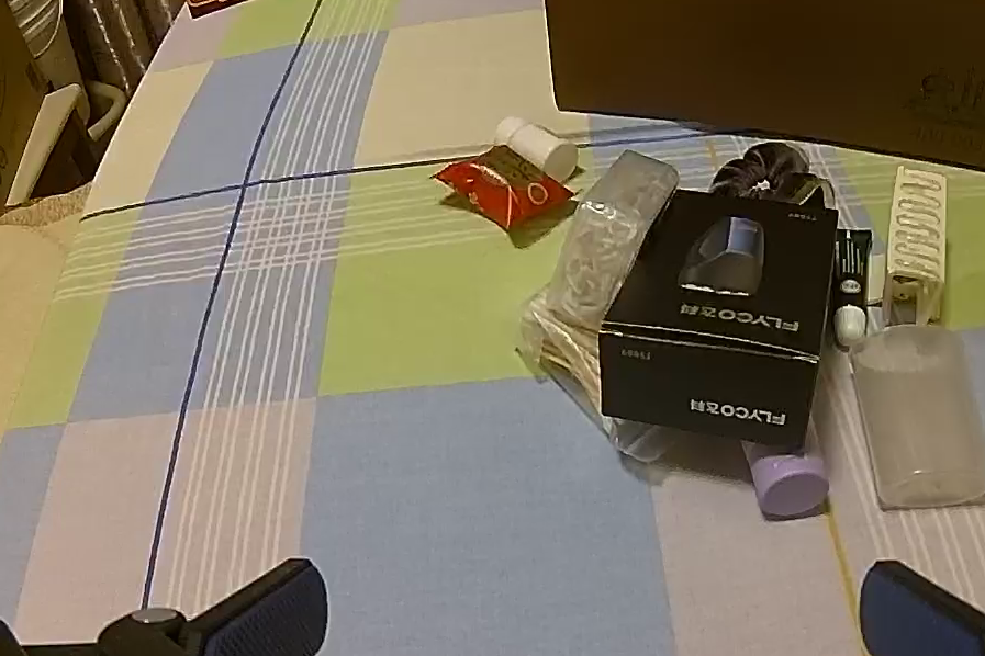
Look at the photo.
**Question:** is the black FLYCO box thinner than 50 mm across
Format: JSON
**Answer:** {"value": false}

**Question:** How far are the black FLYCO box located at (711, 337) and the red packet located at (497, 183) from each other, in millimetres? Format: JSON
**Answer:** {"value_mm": 187}

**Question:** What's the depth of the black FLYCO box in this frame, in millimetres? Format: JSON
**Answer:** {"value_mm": 284}

